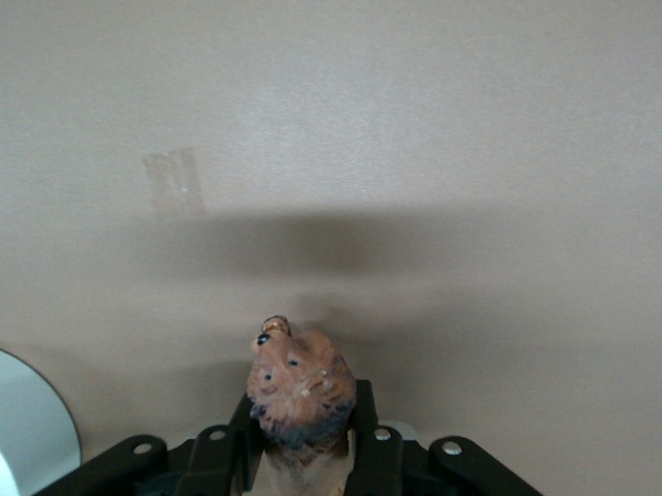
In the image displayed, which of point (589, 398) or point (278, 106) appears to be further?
point (589, 398)

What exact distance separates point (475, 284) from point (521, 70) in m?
0.10

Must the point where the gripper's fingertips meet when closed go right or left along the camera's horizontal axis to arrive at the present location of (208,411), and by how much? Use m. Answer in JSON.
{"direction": "left", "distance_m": 0.052}

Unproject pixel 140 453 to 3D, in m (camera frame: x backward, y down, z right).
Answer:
(-0.107, 0.054, -0.052)

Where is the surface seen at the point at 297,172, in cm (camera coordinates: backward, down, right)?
(-17.8, -3.6, -1.6)

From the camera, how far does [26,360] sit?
193 mm

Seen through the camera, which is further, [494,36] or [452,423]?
[452,423]

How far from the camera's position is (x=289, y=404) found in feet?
0.39

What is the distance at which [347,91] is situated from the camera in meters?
0.17

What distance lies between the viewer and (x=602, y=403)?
19.5 centimetres

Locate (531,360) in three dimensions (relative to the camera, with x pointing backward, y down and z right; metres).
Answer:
(-0.192, 0.052, 0.095)

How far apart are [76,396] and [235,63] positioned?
0.577ft

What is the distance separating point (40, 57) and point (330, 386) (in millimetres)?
183

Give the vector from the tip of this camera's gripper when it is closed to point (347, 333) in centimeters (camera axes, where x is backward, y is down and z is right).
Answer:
(-2.6, -2.4, 1.6)

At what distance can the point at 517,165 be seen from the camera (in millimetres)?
177

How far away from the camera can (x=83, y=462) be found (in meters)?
0.20

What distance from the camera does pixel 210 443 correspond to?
0.371 feet

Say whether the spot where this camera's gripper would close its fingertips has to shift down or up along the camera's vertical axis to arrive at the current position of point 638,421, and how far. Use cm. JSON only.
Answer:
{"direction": "down", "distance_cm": 2.1}

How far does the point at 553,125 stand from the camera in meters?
0.17

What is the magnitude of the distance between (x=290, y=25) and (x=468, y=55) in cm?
7.7

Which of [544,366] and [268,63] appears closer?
[268,63]

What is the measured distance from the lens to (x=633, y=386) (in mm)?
194

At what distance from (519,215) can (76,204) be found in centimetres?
20.1

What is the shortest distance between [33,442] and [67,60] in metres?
0.17

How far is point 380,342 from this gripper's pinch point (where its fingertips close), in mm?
46
